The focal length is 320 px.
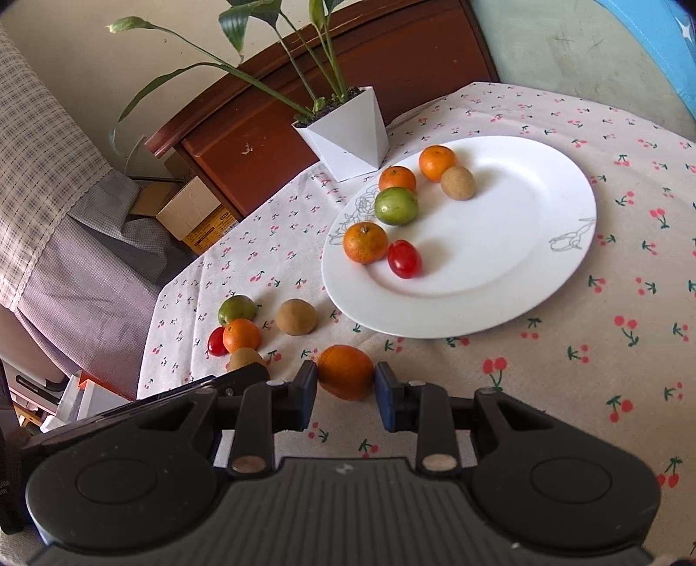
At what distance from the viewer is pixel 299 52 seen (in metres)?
0.295

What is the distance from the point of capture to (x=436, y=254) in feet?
0.676

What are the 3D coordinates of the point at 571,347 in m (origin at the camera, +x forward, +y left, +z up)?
(0.128, -0.111, -0.026)

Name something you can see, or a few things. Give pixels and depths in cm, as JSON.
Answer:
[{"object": "white plate", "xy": [561, 279], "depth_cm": 13.5}]

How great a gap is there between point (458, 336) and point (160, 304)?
1.300 ft

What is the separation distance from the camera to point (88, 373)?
0.455 meters

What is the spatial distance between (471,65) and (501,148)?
254 mm

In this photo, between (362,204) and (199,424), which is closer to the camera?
(199,424)

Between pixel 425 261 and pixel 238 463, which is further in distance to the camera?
pixel 425 261

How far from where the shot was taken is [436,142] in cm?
31.4

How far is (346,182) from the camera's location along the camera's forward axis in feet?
1.179

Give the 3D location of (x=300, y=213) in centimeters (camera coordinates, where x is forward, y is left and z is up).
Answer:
(35.8, 4.8, 9.0)

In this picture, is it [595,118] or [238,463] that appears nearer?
[238,463]

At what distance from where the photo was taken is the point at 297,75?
323 millimetres

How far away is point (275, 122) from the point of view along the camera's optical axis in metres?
0.358

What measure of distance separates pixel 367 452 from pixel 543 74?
0.470 metres

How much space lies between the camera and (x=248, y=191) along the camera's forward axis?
0.405 meters

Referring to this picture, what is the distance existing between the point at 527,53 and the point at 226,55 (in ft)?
2.065
